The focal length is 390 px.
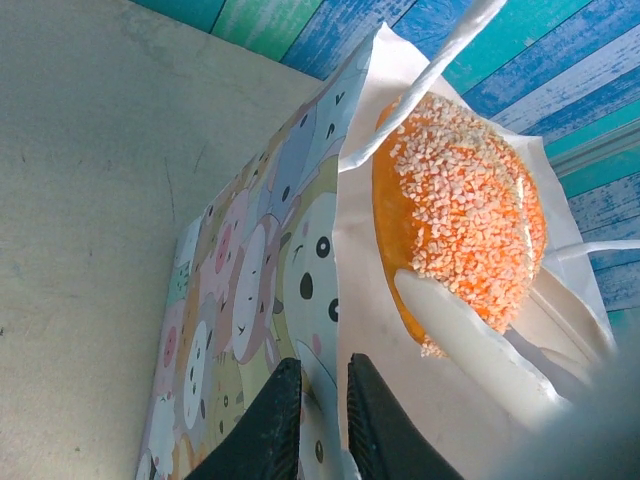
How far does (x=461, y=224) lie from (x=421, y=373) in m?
0.136

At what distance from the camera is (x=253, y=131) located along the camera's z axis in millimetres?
434

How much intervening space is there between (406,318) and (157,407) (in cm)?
19.6

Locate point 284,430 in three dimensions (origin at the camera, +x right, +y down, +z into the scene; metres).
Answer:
(-0.006, 0.031, 0.063)

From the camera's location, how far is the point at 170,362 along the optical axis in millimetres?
252

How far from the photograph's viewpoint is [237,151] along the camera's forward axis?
413 mm

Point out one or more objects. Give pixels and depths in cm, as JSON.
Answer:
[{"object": "bun", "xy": [460, 211], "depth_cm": 13.8}]

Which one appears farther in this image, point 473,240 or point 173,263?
point 173,263

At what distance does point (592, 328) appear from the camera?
0.169m

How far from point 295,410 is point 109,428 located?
26.9cm

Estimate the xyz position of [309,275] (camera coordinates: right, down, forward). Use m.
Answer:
(-0.003, 0.010, 0.107)

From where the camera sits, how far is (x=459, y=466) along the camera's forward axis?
20.4 cm

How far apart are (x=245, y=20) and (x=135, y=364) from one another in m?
0.387

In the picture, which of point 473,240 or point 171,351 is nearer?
point 473,240

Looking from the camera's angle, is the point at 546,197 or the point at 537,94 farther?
the point at 537,94

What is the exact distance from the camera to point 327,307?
9.7 centimetres

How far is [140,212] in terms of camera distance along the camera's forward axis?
33.6cm

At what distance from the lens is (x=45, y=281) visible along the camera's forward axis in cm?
28.1
